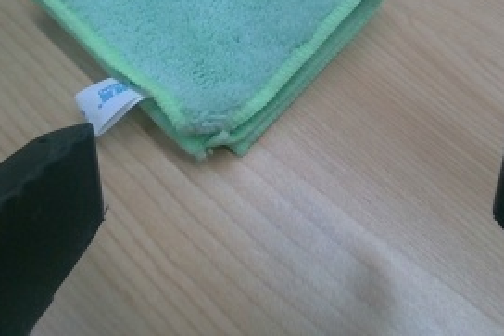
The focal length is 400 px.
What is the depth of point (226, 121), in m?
0.15
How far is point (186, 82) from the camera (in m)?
0.16
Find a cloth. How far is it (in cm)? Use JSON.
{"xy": [206, 2], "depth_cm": 18.3}
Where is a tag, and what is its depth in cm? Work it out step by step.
Position in the image: (104, 103)
Edges: (86, 117), (124, 85)
Size in pixels = sqrt((124 - 86)^2 + (117 - 85)^2) = 50 px
True size: about 2.0 cm
Depth = focal length * true size / size in pixels = 400 * 2.0 / 50 = 16.0 cm
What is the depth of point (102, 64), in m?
0.17
